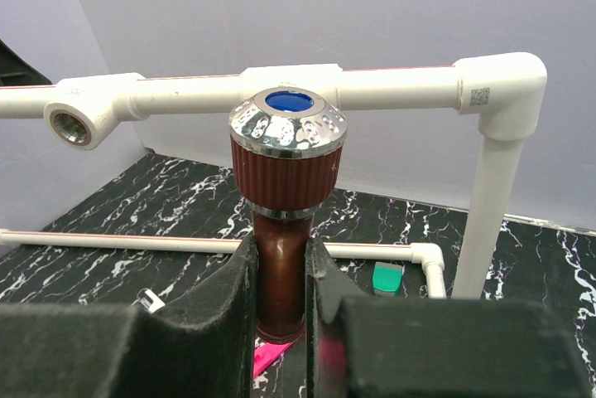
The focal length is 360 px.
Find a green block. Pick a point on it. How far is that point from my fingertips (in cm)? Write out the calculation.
Where the fingertips would meet: at (284, 245), depth ≈ 14.9 cm
Green block: at (386, 278), depth ≈ 55.2 cm
Forward = object depth − fingertip depth = 55.2 − 14.9 = 40.3 cm
Right of the fingertips ≈ 13.6 cm
Down from the fingertips ≈ 9.8 cm
Total distance = √(forward² + right² + down²) = √(40.3² + 13.6² + 9.8²) = 43.6 cm
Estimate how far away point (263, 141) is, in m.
0.10
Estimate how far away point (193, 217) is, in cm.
74.9
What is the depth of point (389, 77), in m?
0.22
